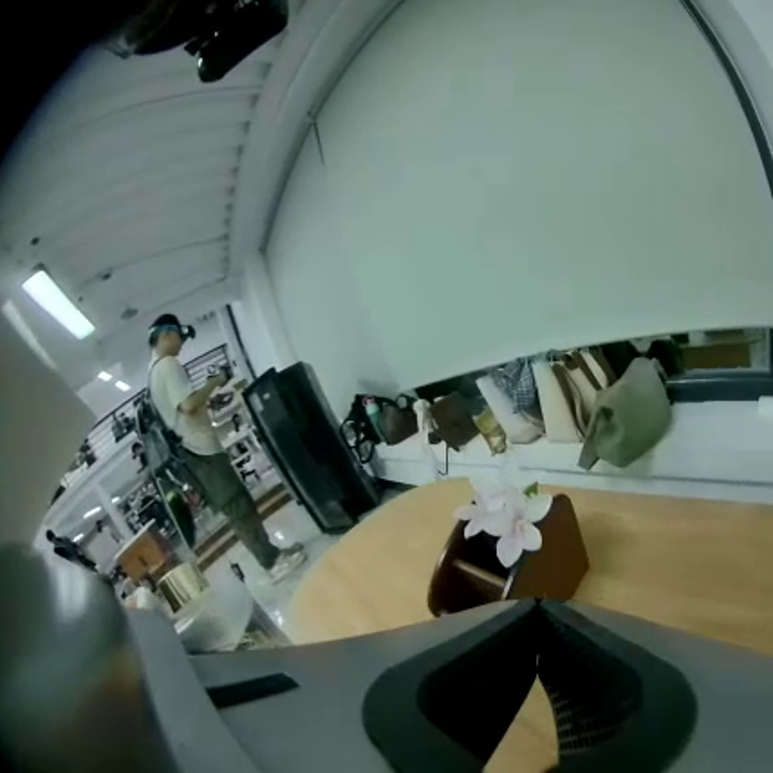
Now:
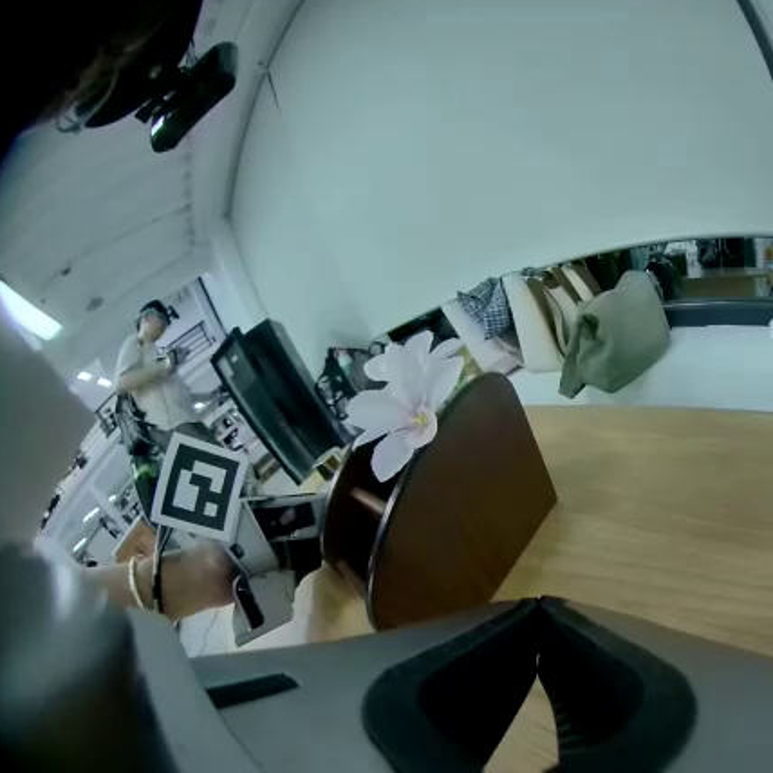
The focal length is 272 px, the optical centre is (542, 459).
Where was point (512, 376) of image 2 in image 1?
[536, 446]
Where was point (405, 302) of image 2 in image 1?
[433, 363]
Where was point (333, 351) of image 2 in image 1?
[360, 398]
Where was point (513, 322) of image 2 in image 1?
[539, 400]
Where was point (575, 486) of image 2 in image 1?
[601, 557]
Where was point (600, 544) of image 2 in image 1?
[620, 598]
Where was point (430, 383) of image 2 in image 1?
[526, 503]
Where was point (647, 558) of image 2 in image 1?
[651, 608]
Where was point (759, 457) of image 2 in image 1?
[729, 538]
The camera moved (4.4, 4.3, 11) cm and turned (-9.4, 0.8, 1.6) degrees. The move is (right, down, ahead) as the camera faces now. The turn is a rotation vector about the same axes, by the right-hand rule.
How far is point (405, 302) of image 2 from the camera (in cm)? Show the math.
Match in image 1: (433, 363)
Lens distortion: too large to triangulate
Estimated depth ≈ 97.6 cm
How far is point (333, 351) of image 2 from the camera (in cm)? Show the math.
Match in image 1: (360, 398)
Lens distortion: too large to triangulate
Estimated depth ≈ 129.4 cm
